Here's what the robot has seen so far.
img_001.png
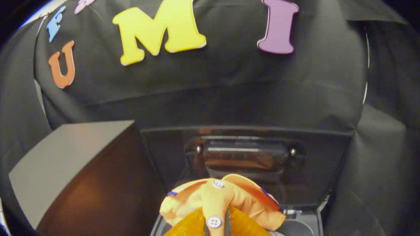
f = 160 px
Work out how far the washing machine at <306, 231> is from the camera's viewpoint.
Its depth is about 214mm.
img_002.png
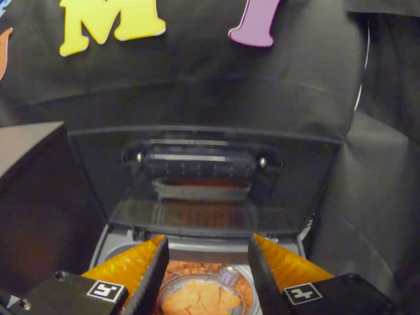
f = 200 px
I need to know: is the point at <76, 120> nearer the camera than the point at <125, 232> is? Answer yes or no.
No.
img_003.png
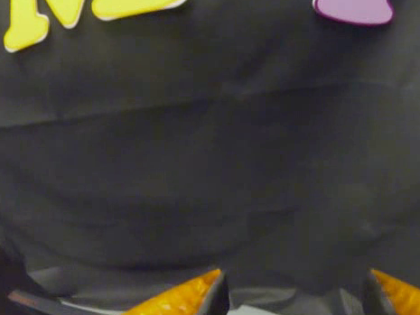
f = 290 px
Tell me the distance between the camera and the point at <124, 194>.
Depth: 593mm.
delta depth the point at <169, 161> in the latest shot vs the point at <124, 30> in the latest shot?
That's about 135mm.
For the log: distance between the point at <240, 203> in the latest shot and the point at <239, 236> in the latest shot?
Around 115mm, point to point.
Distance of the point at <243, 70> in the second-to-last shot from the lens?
It's 537mm away.
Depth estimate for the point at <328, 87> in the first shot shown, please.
474mm.
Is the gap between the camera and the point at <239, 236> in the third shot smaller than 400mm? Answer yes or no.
No.
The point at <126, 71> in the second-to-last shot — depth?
Its depth is about 505mm.
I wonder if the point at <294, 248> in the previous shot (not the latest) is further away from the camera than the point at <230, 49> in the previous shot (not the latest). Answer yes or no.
No.
